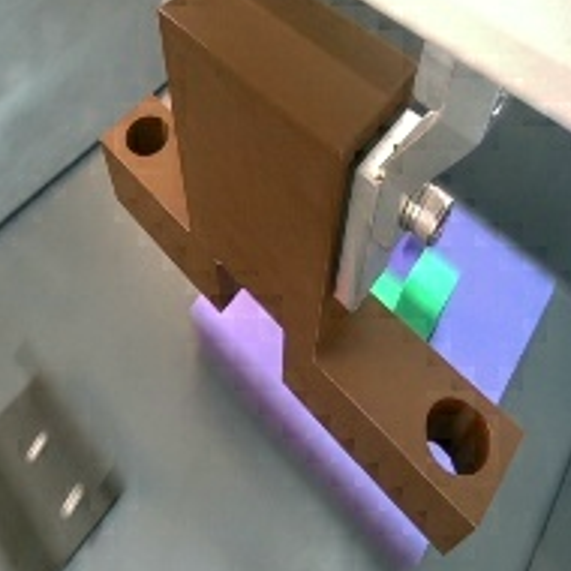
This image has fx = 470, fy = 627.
Prompt: Is the spot at (x=446, y=320) further away from the camera than the spot at (x=476, y=479)?
Response: yep

Prompt: What's the straight distance from the spot at (x=175, y=473) over to the spot at (x=127, y=40)?
Response: They're about 396 mm apart.

Prompt: For this image, determine the depth of the spot at (x=175, y=473).
Response: It's about 393 mm away.

